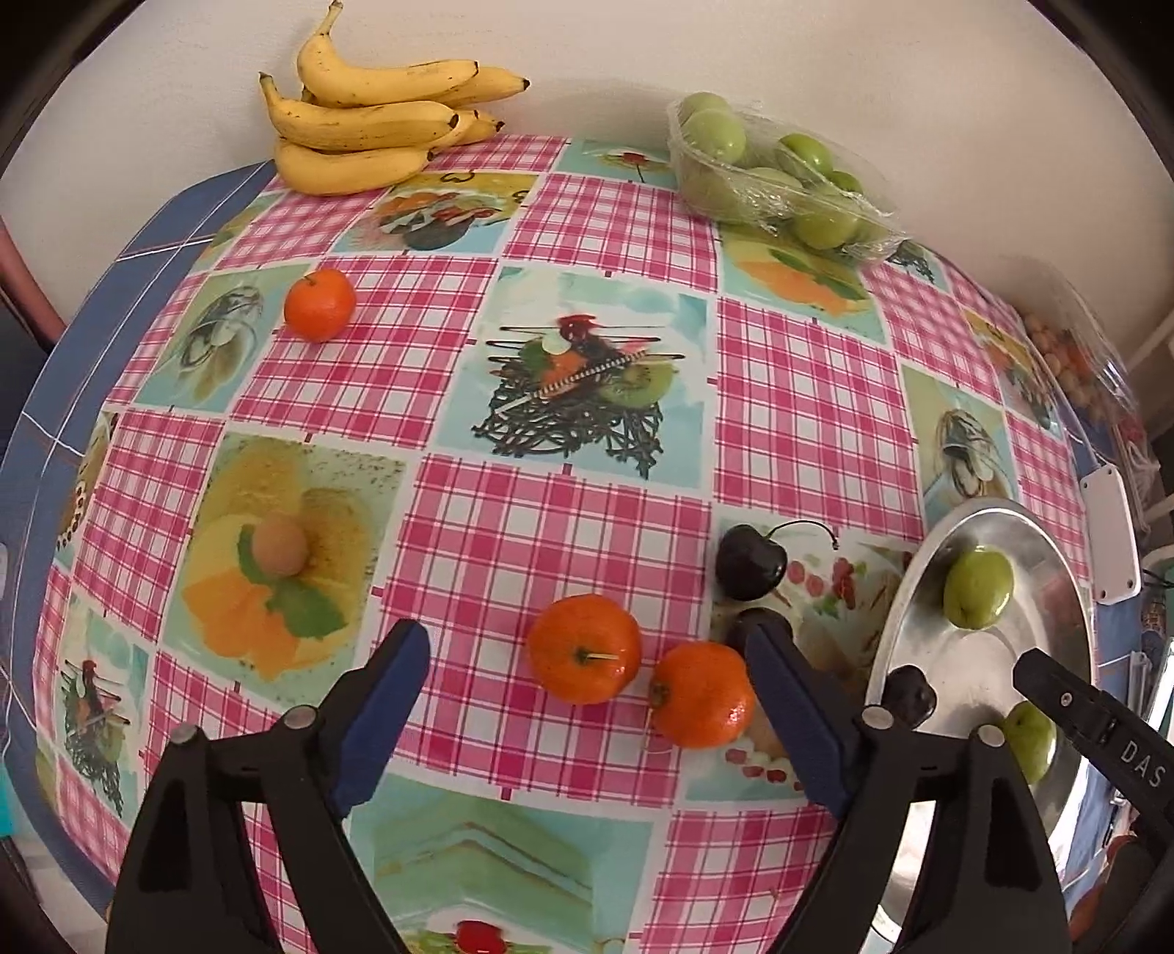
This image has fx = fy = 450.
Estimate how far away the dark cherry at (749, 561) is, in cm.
16.7
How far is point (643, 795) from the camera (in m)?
0.14
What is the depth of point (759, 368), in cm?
20.9
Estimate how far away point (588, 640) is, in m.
0.13
